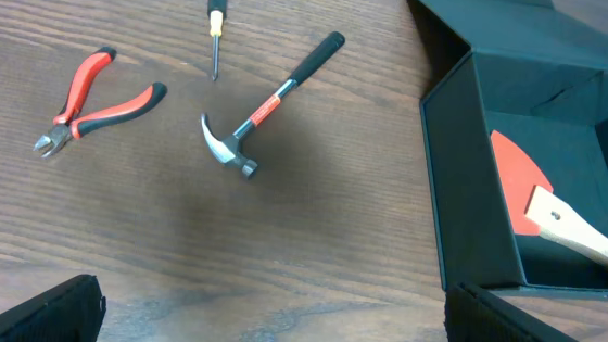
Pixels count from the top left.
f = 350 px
(1) Is the hammer at (226, 150) leftward or rightward of the gripper?
Solution: left
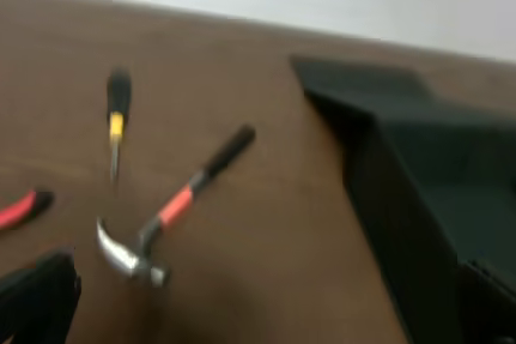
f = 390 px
(2) Is the screwdriver at (117, 85) leftward or rightward of the gripper?
Solution: left
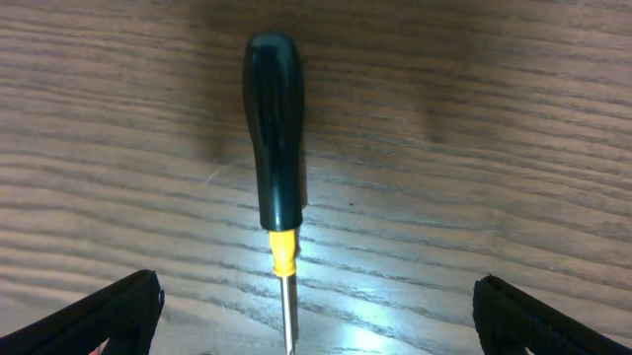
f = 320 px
(3) Is the screwdriver at (273, 72) leftward or rightward of the gripper?
Solution: left
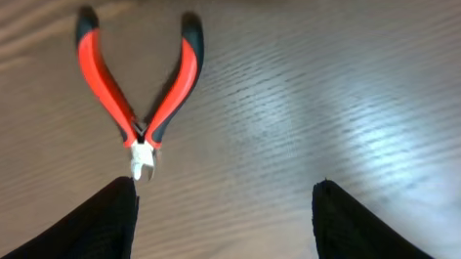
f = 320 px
(4) Is the pliers at (141, 138) leftward or rightward of the gripper?
Solution: left
